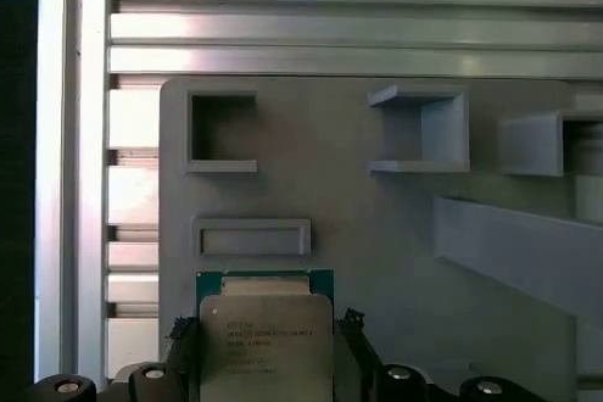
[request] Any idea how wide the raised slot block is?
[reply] 1.8 cm
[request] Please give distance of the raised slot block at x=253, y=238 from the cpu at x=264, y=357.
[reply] 8.5 cm
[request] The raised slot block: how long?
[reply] 5.3 cm
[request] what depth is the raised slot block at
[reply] 23.3 cm
